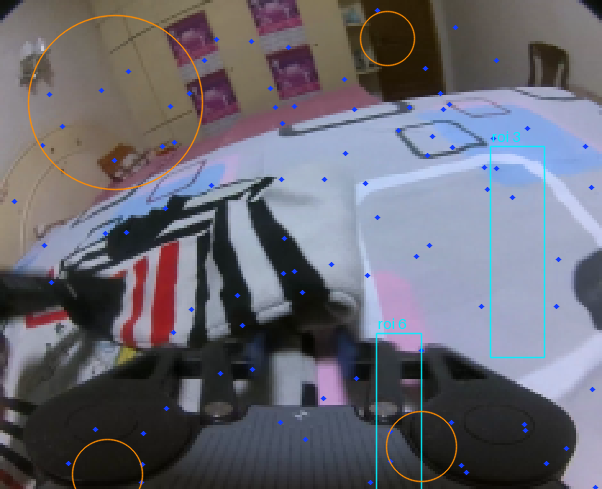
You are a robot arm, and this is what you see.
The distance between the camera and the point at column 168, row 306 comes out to 0.190 m.
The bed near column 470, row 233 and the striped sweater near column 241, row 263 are 0.167 m apart.
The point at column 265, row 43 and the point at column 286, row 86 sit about 0.459 m from each other.
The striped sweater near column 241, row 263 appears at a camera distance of 0.149 m.
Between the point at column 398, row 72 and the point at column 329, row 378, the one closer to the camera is the point at column 329, row 378.
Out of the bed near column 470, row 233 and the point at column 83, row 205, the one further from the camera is the point at column 83, row 205.
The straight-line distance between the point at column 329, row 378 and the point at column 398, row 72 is 3.331 m.
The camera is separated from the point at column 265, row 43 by 1.863 m.
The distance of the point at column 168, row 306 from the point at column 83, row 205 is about 1.770 m.
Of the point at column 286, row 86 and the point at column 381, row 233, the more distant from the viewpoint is the point at column 286, row 86.
